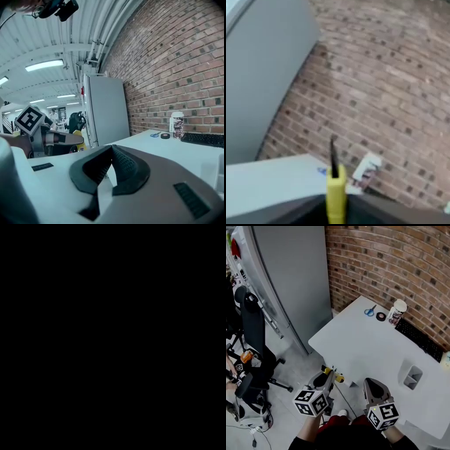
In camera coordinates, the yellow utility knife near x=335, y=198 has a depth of 3.3 in.
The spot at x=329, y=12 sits 38.0 in from the camera.
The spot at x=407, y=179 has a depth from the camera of 25.0 in.
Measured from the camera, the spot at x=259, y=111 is 25.5 in away.
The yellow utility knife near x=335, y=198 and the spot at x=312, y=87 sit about 32.0 in from each other.
